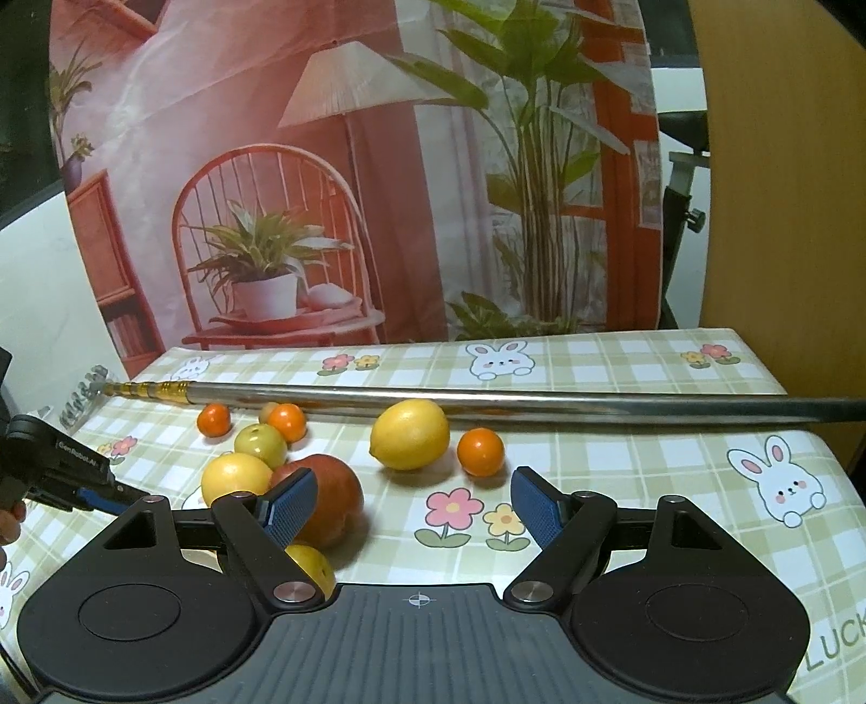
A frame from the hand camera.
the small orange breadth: 37 millimeters
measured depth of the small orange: 293 millimeters
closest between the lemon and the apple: The apple
